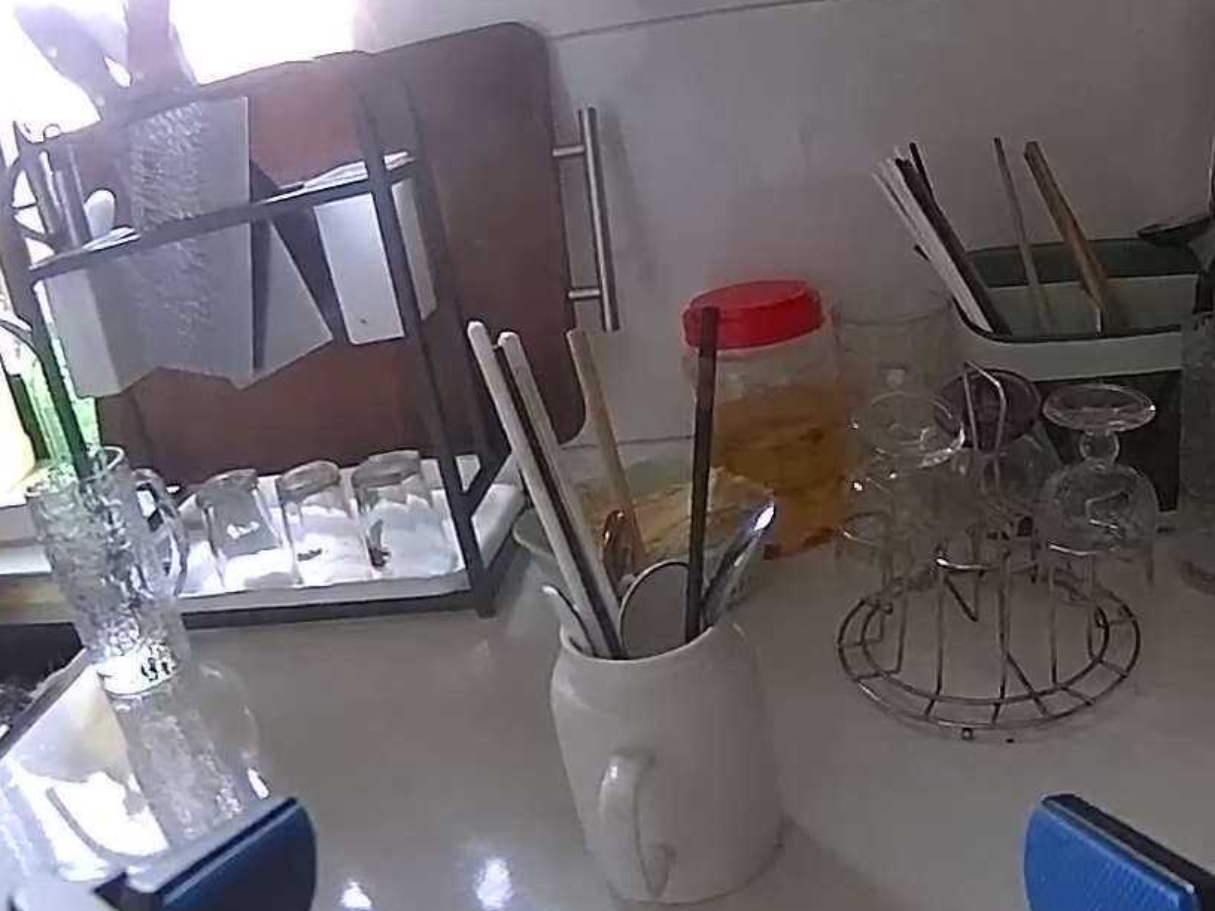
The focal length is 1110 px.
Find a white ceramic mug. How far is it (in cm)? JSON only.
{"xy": [667, 740], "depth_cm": 42.7}
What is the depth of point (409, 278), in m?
0.639
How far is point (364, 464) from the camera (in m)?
0.767
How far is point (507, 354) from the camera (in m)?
0.467
